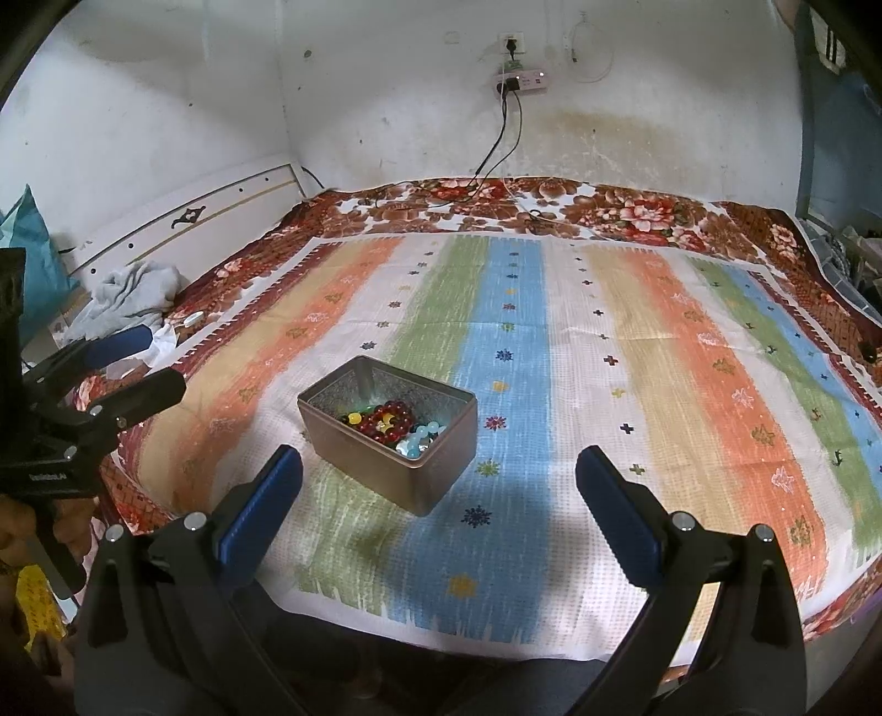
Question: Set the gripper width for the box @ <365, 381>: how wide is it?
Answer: 11.4 centimeters

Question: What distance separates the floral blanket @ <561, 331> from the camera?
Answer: 46.3 centimeters

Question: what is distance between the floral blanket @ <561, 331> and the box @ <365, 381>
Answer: 28.1 centimeters

